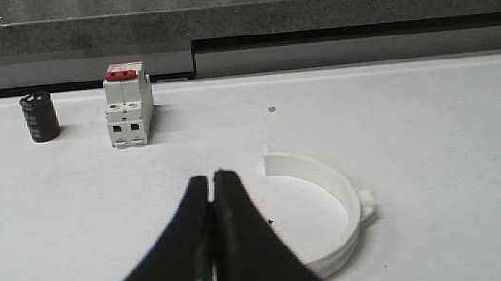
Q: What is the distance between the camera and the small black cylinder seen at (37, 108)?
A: The camera is 18.8 inches from the small black cylinder seen at (37, 108).
